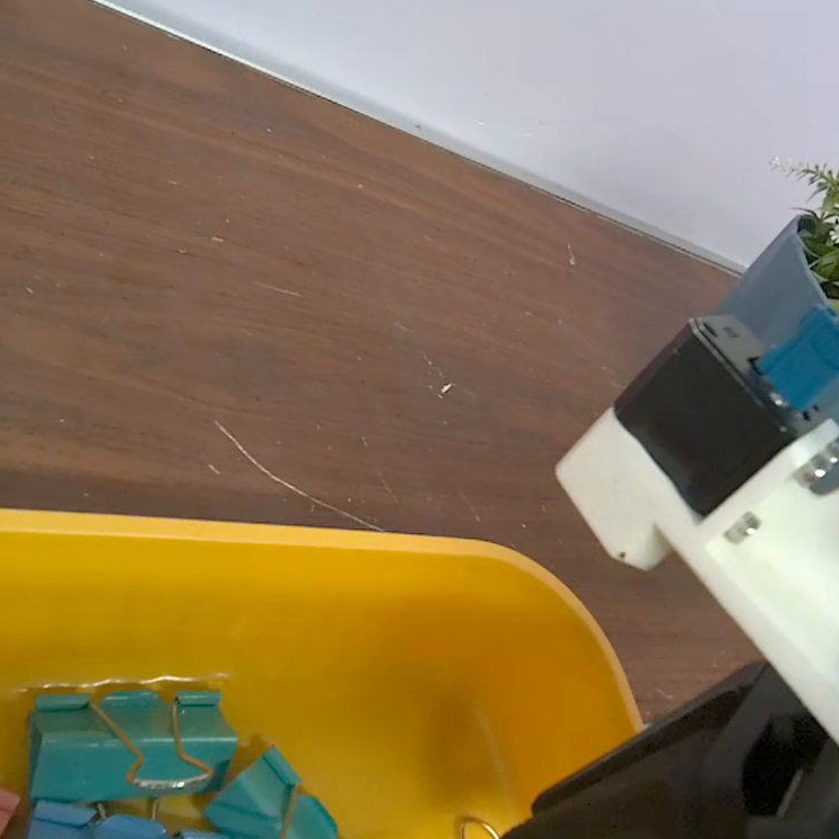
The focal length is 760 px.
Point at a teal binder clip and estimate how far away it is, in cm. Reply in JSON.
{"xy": [120, 743], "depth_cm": 20.8}
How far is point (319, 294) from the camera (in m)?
0.37
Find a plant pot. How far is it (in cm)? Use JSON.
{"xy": [812, 363], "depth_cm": 15.0}
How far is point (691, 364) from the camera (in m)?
0.15
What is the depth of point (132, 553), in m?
0.19
